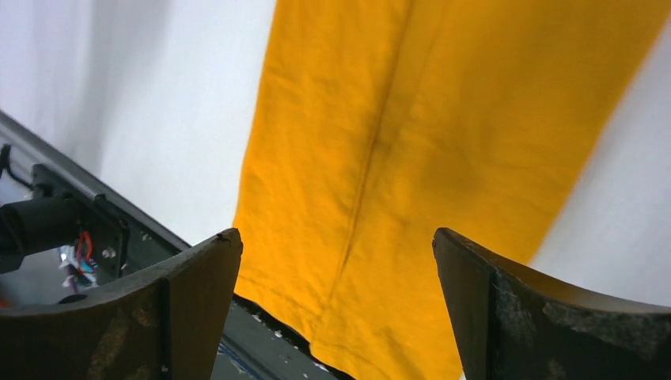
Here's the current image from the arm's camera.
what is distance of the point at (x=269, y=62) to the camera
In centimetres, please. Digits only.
26
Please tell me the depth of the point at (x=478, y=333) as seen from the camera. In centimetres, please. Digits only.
10
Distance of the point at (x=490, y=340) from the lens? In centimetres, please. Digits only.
9
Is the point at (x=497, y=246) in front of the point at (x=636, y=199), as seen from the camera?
Nope.
